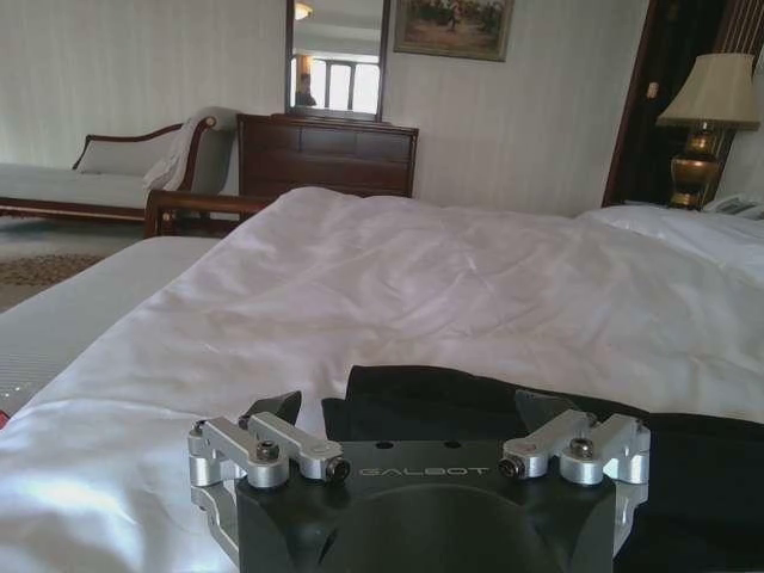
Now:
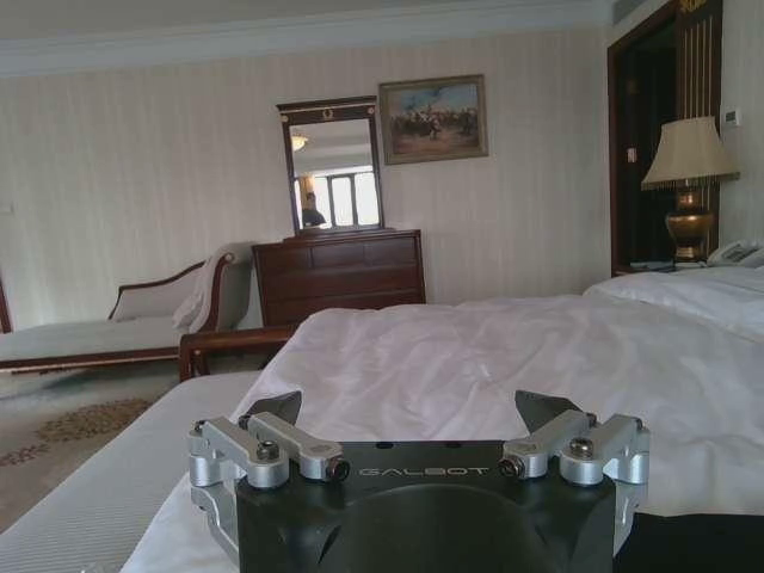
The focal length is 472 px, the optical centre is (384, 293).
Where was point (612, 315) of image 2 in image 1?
[606, 238]
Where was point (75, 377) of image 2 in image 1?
[34, 225]
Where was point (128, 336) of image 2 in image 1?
[93, 189]
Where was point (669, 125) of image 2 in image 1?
[704, 57]
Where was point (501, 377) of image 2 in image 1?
[488, 272]
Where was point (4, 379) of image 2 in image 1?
out of view
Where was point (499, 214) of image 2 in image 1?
[502, 128]
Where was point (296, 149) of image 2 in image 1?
[299, 19]
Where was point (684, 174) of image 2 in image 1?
[705, 115]
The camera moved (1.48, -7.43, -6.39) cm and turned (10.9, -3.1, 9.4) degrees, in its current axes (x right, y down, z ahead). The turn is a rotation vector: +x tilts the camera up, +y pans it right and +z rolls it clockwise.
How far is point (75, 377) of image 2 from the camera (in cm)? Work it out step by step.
Same point in image 1: (34, 225)
Lens distortion: small
Corrected for the turn = (34, 225) rotated by (-10.9, 3.1, -9.4) degrees = (72, 370)
Disparity in y = 370 - 377 = -7 px, too small to triangulate
Depth by eye ≈ 347.8 cm
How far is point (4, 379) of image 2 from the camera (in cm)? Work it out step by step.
Same point in image 1: out of view, so can't triangulate
Depth by eye ≈ 359.7 cm
